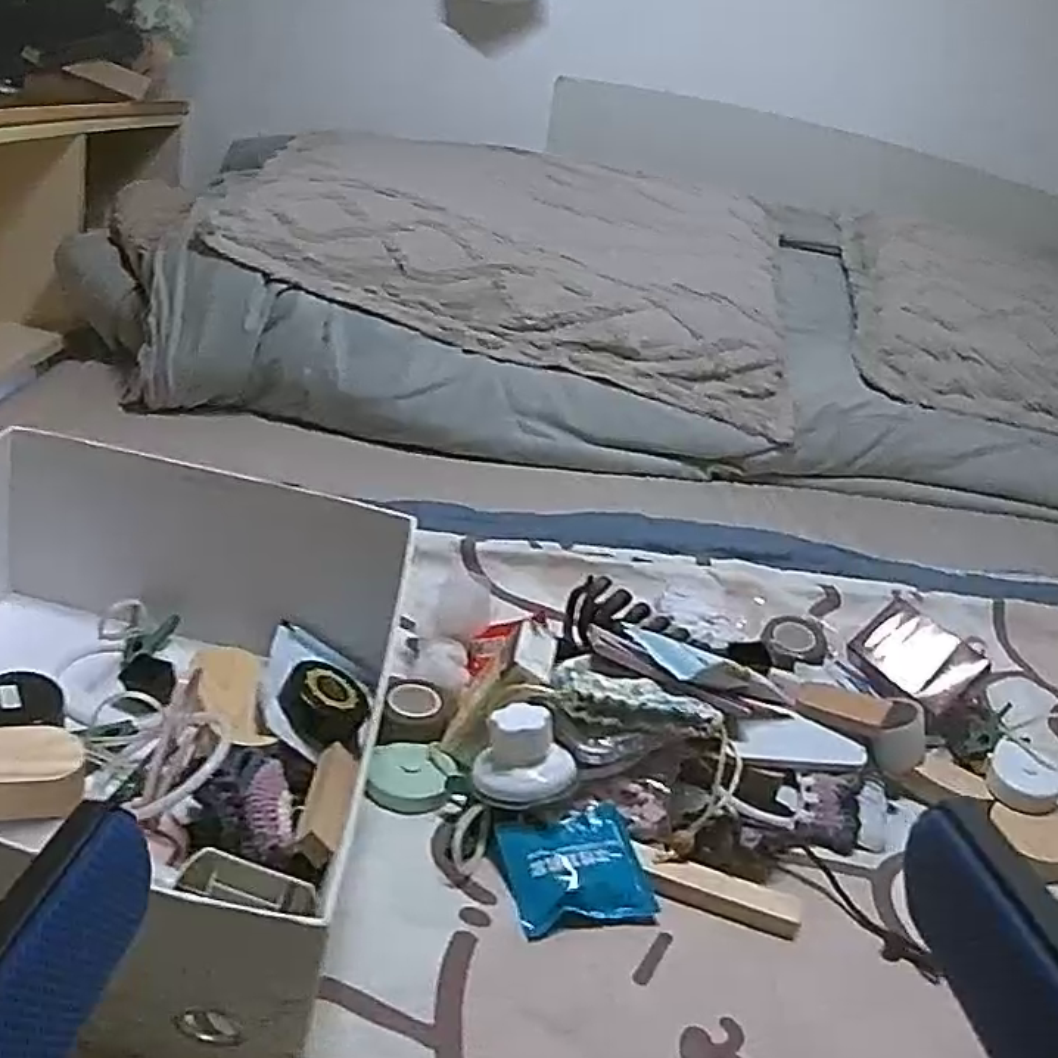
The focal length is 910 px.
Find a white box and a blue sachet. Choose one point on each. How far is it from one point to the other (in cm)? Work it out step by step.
White box: pixel (40, 529), depth ≈ 51.3 cm
Blue sachet: pixel (565, 868), depth ≈ 40.3 cm
Offset in the image plane ≈ 36.0 cm
Depth offset = 51.3 − 40.3 = 11.0 cm
Total distance = √(offset in the image plane² + depth offset²) = √(36.0² + 11.0²) = 37.6 cm
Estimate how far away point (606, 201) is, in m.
1.12
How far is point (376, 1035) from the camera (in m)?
0.32
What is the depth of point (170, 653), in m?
0.53
